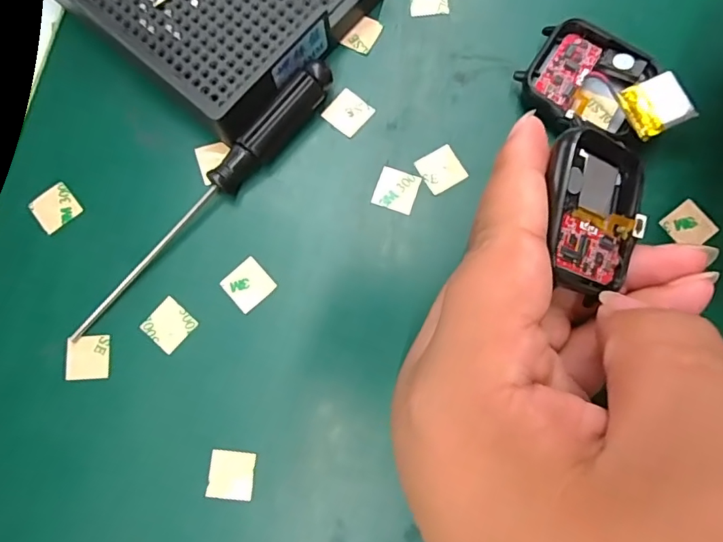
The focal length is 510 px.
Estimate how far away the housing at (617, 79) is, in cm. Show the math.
Edge pixels: (542, 28), (696, 117)
Real size across the line of sight: about 6.5 cm
Apparent size = sqrt((696 - 542)^2 + (117 - 28)^2) = 178 px
Distance from the camera = focal length * real size / apparent size = 510 * 6.5 / 178 = 18.6 cm
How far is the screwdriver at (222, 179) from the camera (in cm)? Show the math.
Edge pixels: (324, 62), (77, 341)
Real size across the line of sight: about 13.4 cm
Apparent size = sqrt((324 - 77)^2 + (341 - 62)^2) = 373 px
Distance from the camera = focal length * real size / apparent size = 510 * 13.4 / 373 = 18.3 cm
